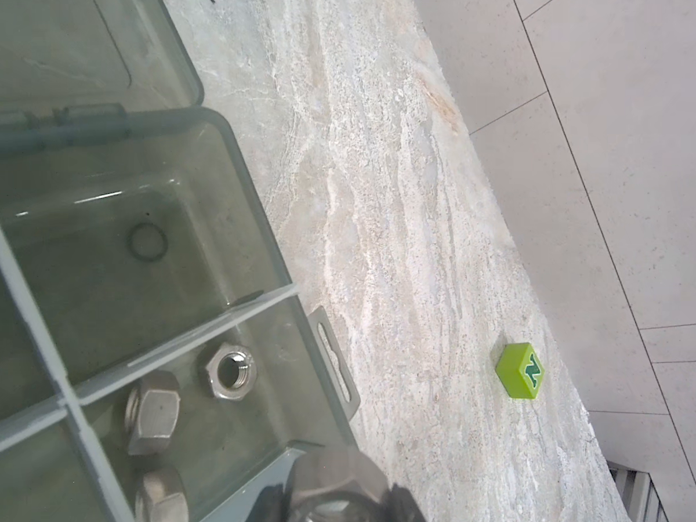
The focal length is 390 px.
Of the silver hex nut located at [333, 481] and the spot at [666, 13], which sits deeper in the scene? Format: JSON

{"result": "spot at [666, 13]"}

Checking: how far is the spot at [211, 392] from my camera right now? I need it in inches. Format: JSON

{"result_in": 6}

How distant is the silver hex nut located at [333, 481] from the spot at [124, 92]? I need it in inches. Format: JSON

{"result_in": 6}

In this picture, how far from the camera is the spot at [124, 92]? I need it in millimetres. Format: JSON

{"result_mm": 162}

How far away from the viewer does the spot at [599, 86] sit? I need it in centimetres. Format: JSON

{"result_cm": 37}

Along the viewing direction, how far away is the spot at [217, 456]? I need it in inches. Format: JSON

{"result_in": 6}

